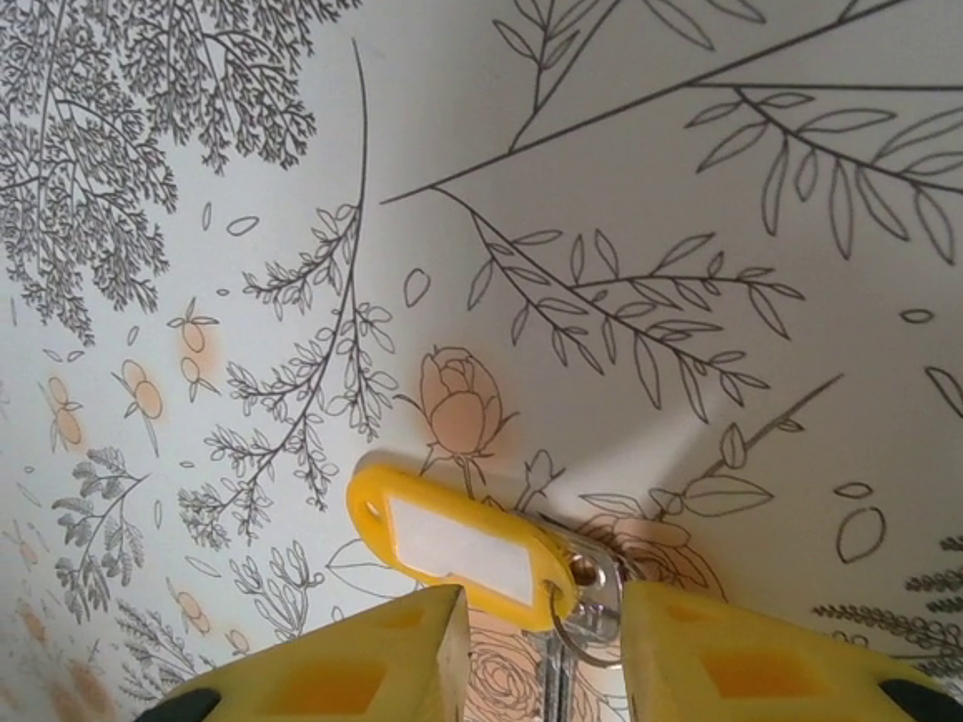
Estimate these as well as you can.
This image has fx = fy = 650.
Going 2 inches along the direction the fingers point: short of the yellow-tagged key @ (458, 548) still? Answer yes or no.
No.
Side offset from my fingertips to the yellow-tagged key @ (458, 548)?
Left 0.6 inches.
